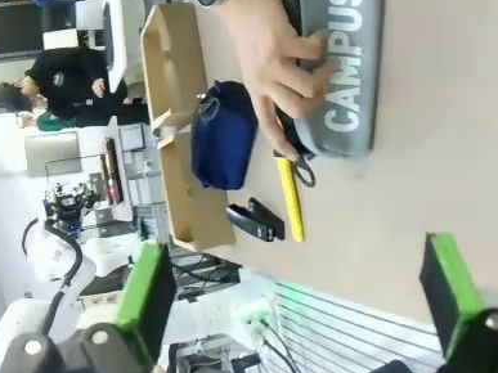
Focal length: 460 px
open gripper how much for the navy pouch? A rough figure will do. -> 108 millimetres.
